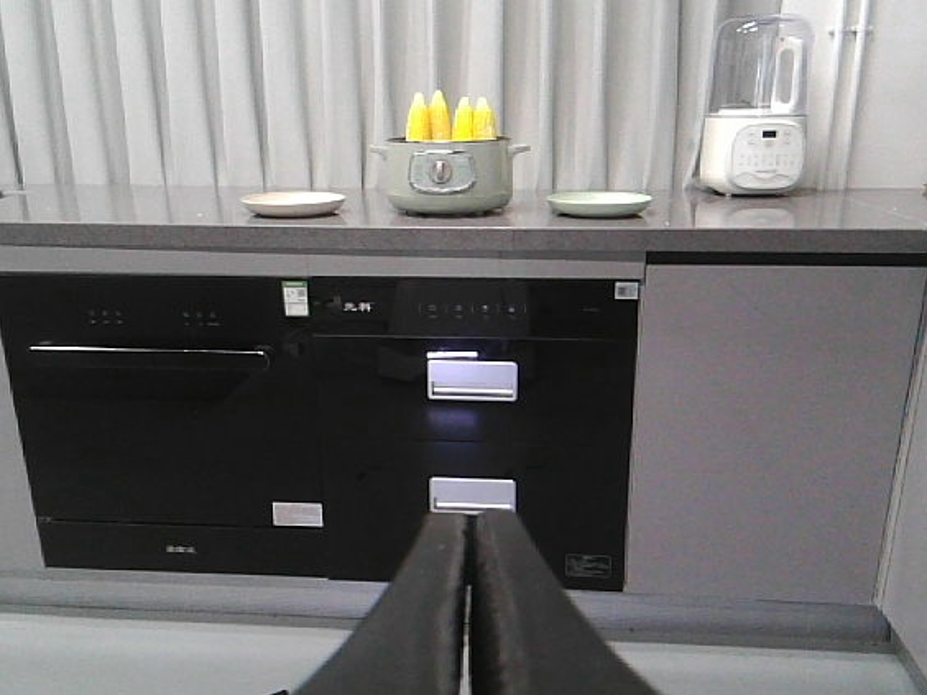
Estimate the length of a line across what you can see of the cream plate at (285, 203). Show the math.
Actual size ~ 17.7 cm
Opposite edges: (244, 203), (341, 203)
Size in the image = 341 - 244 = 97 px
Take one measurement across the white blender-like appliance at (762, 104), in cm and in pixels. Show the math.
Actual size ~ 21.7 cm
Opposite edges: (709, 101), (805, 107)
Size in the image = sqrt((805 - 709)**2 + (107 - 101)**2) = 96 px
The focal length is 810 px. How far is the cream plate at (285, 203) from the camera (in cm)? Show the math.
Distance = focal length * actual size / size in the image = 810 * 17.7 / 97 = 147.8 cm
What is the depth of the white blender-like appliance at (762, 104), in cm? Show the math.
Distance = focal length * actual size / size in the image = 810 * 21.7 / 96 = 183.1 cm
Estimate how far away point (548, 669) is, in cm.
7.7
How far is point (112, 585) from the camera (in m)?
1.710
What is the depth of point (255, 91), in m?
1.983
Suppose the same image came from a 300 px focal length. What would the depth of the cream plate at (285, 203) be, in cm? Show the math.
Distance = focal length * actual size / size in the image = 300 * 17.7 / 97 = 54.7 cm
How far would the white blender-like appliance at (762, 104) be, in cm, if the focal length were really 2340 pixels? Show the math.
Distance = focal length * actual size / size in the image = 2340 * 21.7 / 96 = 528.9 cm
